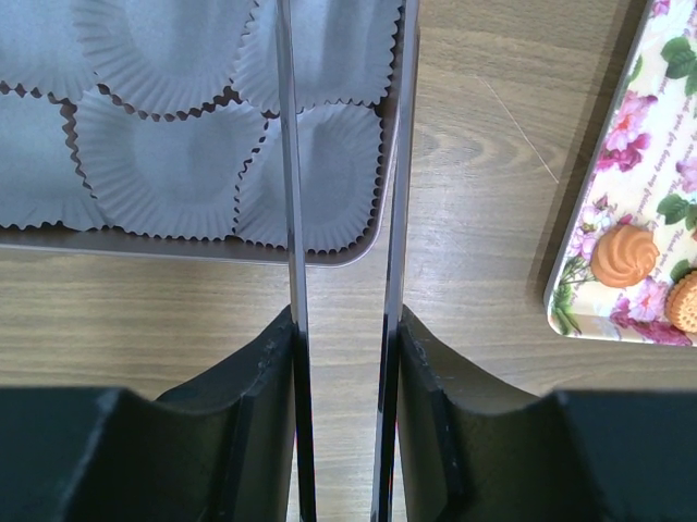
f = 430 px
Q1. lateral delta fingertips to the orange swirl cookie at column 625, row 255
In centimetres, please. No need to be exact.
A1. Close to 17 centimetres right.

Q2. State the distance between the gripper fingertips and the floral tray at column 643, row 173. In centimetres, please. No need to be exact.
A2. 22 centimetres away.

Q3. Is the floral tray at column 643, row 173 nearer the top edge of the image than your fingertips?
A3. Yes.

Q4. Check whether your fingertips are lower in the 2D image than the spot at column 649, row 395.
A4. No.

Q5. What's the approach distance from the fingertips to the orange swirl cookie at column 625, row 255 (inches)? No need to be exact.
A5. Looks like 3 inches.

